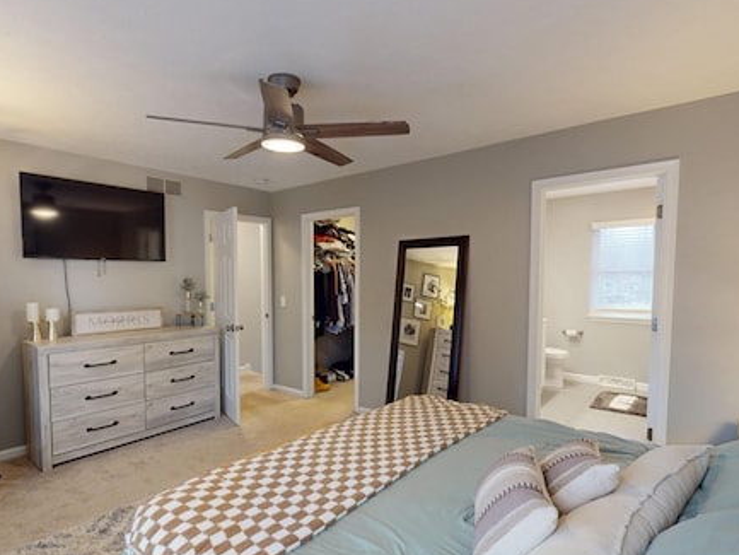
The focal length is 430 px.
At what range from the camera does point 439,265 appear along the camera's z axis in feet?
12.7

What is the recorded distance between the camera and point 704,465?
1.38m

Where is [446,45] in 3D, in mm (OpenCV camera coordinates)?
(326, -1021, 2002)

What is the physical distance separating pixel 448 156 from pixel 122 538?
3.50m

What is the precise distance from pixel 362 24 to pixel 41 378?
3038 millimetres

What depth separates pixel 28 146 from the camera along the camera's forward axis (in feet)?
10.5

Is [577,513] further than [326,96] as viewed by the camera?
No

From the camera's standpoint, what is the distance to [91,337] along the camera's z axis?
10.5 ft

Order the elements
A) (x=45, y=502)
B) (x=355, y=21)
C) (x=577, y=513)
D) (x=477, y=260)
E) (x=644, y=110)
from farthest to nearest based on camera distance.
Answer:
1. (x=477, y=260)
2. (x=644, y=110)
3. (x=45, y=502)
4. (x=355, y=21)
5. (x=577, y=513)

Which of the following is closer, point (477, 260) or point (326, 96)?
point (326, 96)

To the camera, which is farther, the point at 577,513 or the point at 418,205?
the point at 418,205

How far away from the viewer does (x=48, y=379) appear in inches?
112

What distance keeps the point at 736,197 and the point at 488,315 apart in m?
1.64

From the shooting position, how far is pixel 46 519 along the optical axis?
2205 mm

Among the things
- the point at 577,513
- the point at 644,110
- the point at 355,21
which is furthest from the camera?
the point at 644,110

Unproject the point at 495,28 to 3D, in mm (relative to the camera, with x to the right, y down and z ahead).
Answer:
(510, -1025, 1894)

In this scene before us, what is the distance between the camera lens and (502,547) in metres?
1.05

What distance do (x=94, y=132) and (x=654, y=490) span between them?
3.61 meters

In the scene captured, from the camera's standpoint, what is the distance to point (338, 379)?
5503mm

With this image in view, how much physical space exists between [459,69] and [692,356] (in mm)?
2204

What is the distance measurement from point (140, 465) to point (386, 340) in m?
2.31

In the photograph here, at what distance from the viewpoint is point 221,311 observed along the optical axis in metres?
4.07

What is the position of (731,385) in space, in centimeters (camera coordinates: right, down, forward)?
(209, 64, 264)
